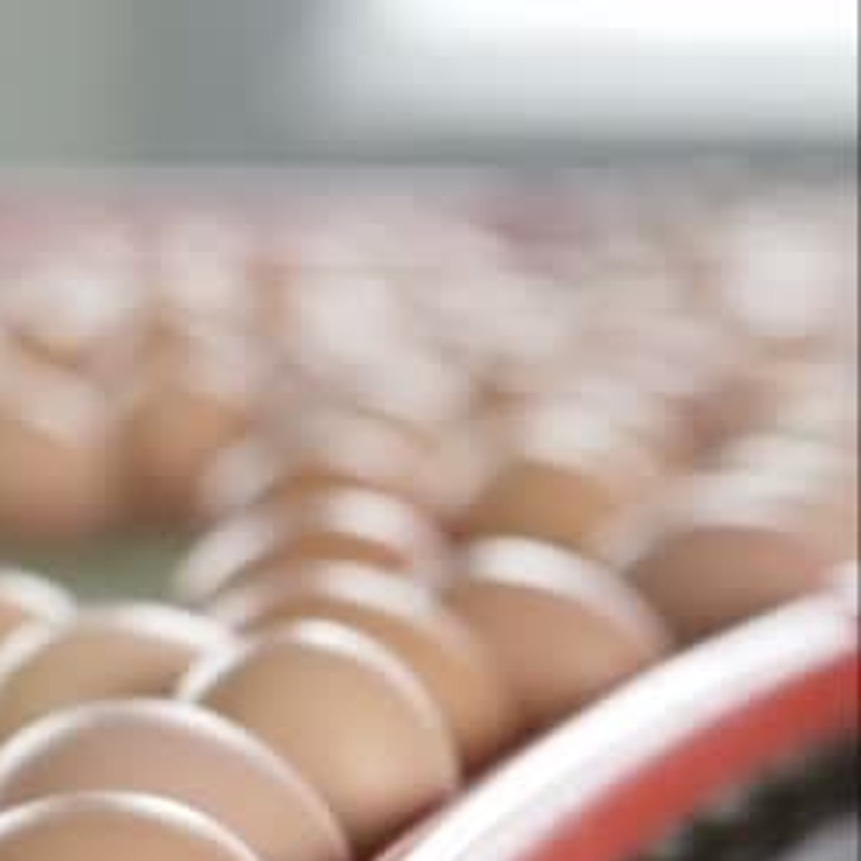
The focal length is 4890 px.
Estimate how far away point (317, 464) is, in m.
1.14
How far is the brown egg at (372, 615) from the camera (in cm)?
85.0
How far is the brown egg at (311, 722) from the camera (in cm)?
77.2
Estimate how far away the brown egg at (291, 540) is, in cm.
97.6
